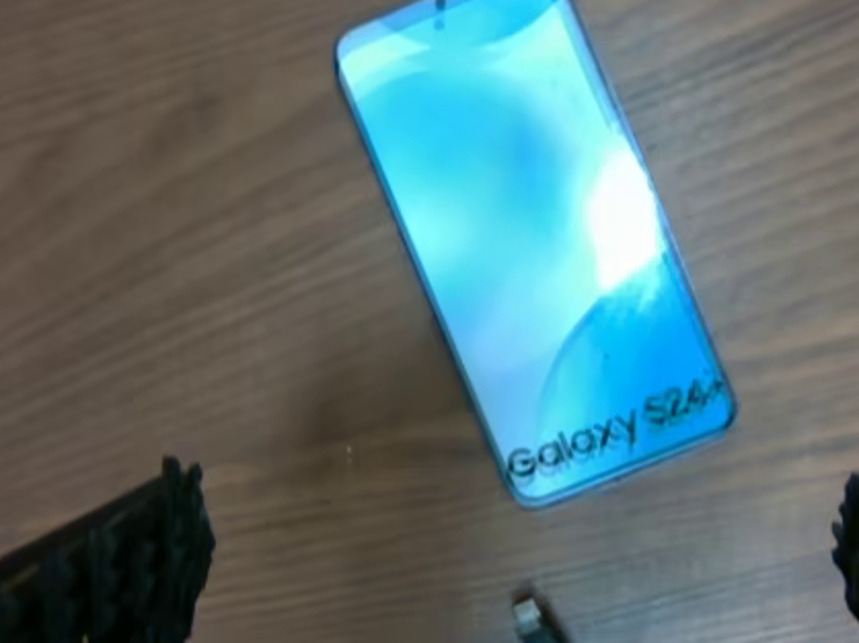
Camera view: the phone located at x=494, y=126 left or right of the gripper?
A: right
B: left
B: left

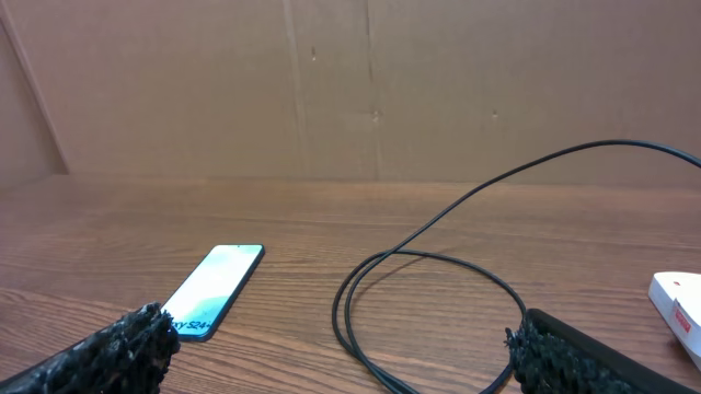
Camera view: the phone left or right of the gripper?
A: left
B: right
A: left

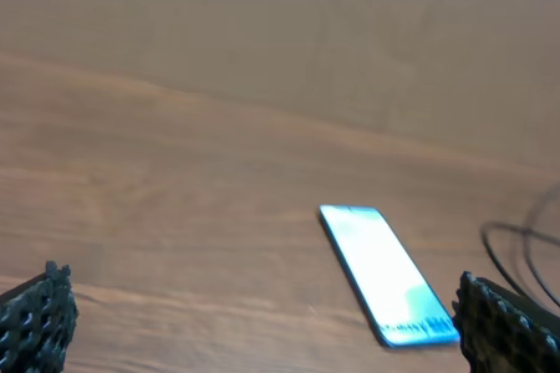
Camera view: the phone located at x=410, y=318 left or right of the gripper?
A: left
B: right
B: right

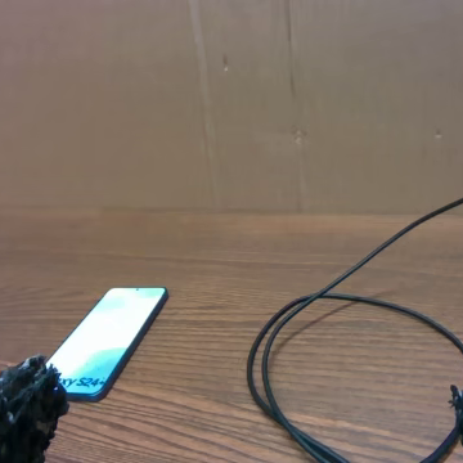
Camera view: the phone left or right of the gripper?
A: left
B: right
A: left

